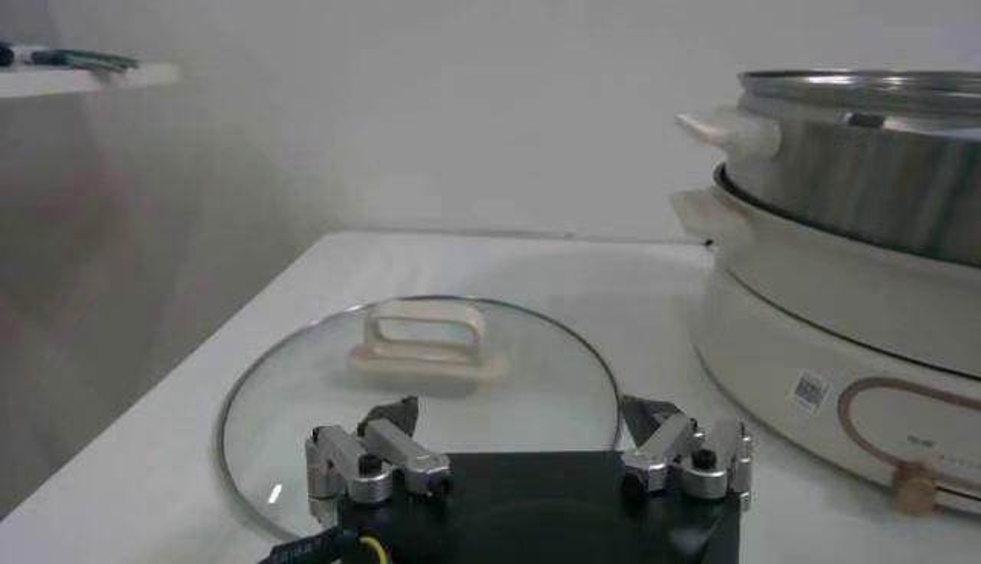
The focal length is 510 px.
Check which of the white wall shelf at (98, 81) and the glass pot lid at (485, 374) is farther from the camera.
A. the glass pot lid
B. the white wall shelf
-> B
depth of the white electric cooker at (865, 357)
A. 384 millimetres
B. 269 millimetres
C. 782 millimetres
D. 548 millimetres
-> B
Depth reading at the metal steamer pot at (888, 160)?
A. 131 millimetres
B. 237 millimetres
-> B
